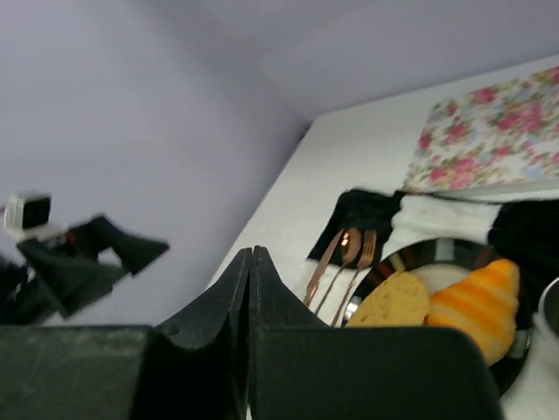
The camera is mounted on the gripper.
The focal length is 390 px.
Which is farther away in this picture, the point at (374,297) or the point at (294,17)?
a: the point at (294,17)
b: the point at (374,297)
a
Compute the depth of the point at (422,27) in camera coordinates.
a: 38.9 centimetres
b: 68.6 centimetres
b
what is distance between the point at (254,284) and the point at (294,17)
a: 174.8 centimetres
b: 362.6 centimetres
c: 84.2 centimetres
c
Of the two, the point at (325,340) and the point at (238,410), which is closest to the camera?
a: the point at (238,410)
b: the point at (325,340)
b
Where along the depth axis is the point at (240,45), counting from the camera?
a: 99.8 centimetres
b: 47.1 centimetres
a
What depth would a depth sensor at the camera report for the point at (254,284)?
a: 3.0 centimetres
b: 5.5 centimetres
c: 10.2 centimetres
c
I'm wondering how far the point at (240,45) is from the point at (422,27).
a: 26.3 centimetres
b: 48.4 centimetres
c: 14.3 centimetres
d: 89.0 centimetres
b
